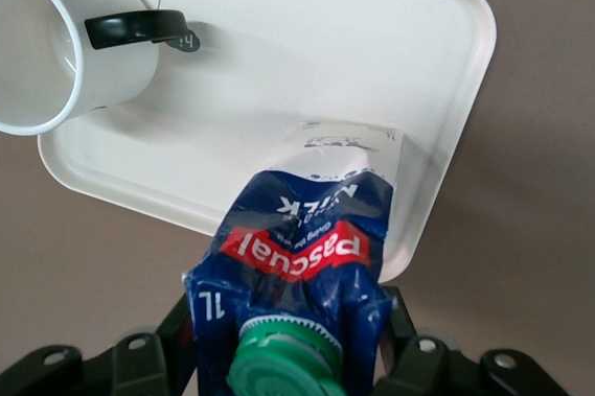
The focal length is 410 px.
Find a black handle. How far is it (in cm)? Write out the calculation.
Pixel: (157, 25)
Endpoints: (88, 33), (186, 21)
Apparent span = sqrt((186 - 88)^2 + (33 - 21)^2) = 99 px
Physical span ≈ 5.6 cm
Distance from the camera = focal length * physical span / apparent span = 410 * 5.6 / 99 = 23.2 cm
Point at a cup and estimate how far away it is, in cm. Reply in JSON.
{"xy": [41, 61], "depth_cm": 28.0}
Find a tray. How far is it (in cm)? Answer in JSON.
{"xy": [311, 30], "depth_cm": 26.9}
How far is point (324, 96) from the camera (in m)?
0.282
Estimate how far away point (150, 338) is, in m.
0.114
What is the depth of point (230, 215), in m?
0.151
